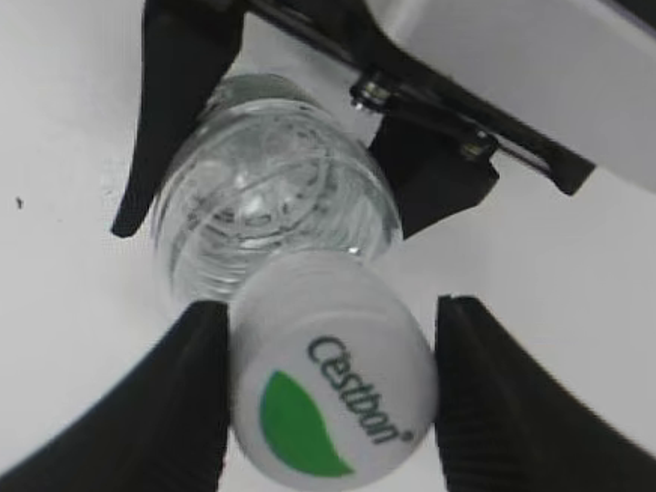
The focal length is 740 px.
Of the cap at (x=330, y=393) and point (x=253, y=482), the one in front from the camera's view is the cap at (x=330, y=393).
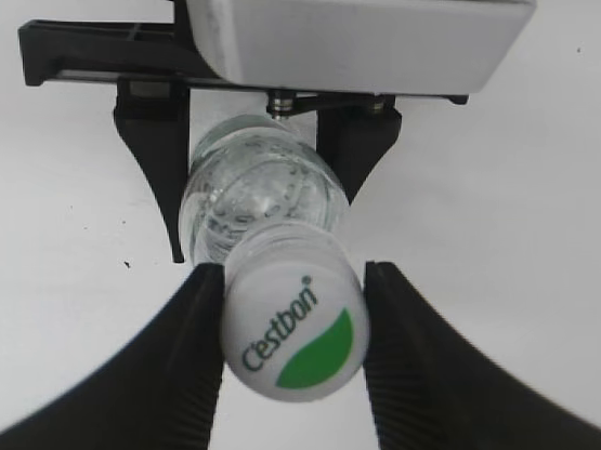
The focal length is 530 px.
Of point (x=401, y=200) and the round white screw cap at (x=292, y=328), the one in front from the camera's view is the round white screw cap at (x=292, y=328).
